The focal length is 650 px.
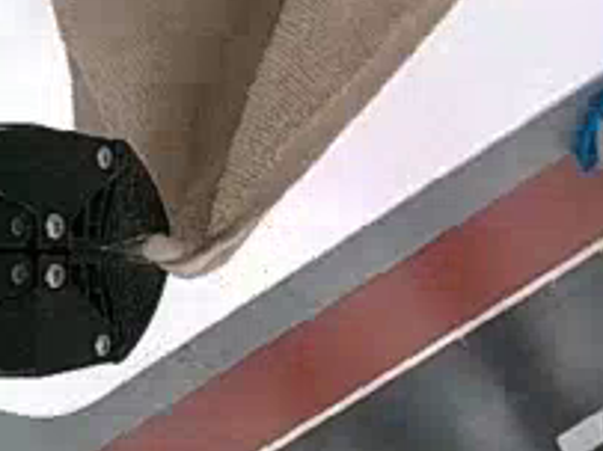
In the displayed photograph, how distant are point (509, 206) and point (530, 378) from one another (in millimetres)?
2175

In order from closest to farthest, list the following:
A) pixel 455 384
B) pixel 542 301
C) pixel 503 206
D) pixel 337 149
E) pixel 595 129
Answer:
1. pixel 337 149
2. pixel 595 129
3. pixel 503 206
4. pixel 542 301
5. pixel 455 384

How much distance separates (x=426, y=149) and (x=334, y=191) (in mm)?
81

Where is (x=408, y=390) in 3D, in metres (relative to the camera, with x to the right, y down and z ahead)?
(0.552, 0.848, 3.248)

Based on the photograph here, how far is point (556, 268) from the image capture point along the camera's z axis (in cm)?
284.7

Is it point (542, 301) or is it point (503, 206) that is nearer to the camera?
point (503, 206)

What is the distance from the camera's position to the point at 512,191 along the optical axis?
7.159 feet

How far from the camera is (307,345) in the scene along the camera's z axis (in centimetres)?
245.2

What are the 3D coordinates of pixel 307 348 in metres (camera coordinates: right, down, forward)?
(0.029, 0.471, 2.466)

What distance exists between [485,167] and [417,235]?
331mm

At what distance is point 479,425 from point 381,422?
1267mm

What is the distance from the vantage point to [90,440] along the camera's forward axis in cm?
234.2

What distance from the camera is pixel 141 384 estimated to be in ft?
7.169

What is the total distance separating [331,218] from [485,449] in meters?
5.021

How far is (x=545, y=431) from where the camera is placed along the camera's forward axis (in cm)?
548.0

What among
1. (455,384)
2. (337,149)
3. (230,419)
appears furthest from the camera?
(455,384)

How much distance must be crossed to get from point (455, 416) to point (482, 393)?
27.6 centimetres

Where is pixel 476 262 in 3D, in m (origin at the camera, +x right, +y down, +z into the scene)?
(0.693, 0.147, 2.481)

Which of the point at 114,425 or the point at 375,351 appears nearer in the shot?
the point at 114,425

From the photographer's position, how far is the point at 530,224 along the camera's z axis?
7.958ft

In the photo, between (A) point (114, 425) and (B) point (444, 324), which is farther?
(B) point (444, 324)

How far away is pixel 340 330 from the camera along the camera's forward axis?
8.062 feet

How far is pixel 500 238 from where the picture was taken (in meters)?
2.413
